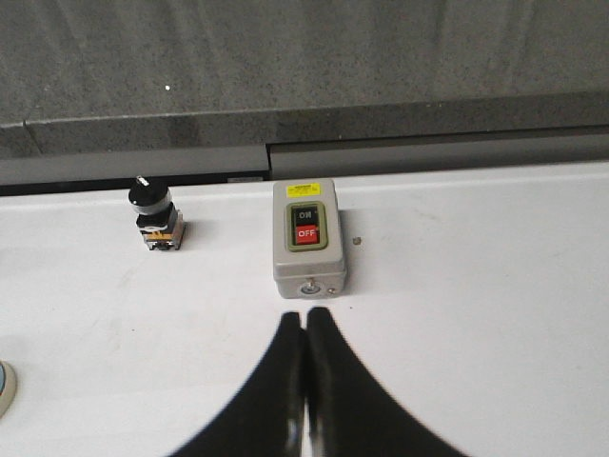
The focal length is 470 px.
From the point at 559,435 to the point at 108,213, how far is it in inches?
17.22

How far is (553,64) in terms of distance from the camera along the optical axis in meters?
0.468

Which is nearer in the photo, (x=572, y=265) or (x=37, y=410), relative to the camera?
(x=37, y=410)

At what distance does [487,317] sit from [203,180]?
1.048ft

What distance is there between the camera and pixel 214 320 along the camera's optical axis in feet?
1.292

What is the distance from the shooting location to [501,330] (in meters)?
0.372

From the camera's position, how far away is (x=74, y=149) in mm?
463

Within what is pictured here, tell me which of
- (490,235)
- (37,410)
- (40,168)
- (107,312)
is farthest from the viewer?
(40,168)

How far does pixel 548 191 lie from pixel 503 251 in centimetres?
10.2

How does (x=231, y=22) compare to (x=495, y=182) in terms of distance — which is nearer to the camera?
(x=495, y=182)

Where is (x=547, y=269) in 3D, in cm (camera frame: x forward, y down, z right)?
(41.1, 4.6, 21.4)

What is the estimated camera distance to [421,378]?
0.349 m

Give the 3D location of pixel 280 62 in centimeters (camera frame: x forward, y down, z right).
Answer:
(50.2, -16.6, -2.3)

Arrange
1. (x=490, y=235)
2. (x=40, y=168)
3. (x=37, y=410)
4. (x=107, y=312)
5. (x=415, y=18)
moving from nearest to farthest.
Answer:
1. (x=37, y=410)
2. (x=107, y=312)
3. (x=490, y=235)
4. (x=40, y=168)
5. (x=415, y=18)

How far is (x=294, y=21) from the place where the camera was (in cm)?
57.6

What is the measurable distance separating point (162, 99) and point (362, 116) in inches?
7.64

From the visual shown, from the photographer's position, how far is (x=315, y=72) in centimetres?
48.1

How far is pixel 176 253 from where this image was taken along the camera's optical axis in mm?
445

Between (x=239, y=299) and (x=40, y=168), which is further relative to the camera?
(x=40, y=168)

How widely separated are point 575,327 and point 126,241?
40.2 cm

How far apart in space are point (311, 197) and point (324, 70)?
0.494ft

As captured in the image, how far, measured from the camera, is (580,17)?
1.781 feet

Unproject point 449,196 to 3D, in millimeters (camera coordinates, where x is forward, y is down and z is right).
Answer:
(480, -21, 151)
